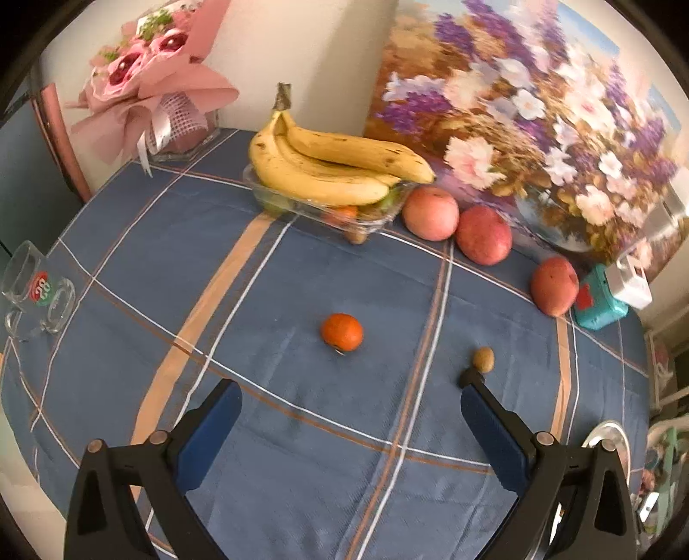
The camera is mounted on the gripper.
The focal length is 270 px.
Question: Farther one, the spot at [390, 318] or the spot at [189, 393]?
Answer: spot at [390, 318]

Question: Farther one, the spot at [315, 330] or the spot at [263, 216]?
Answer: spot at [263, 216]

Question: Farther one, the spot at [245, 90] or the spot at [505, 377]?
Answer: spot at [245, 90]

